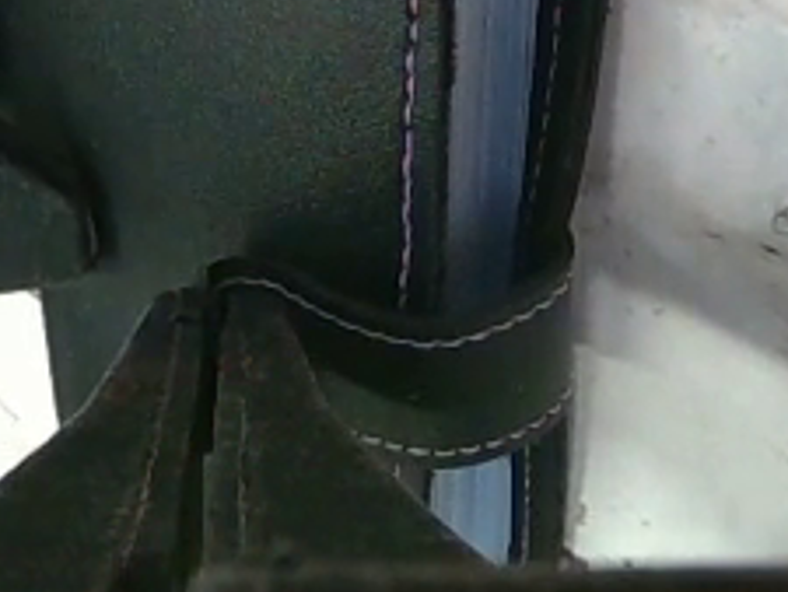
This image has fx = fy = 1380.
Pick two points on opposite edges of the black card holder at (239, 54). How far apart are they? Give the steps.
Physical size: about 6.0 cm
Opposite edges: (60, 133), (580, 178)
Size in pixels = sqrt((580 - 60)^2 + (178 - 133)^2) = 522 px
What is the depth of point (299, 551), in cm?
8.0
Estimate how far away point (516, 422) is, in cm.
14.6
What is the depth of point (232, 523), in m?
0.085
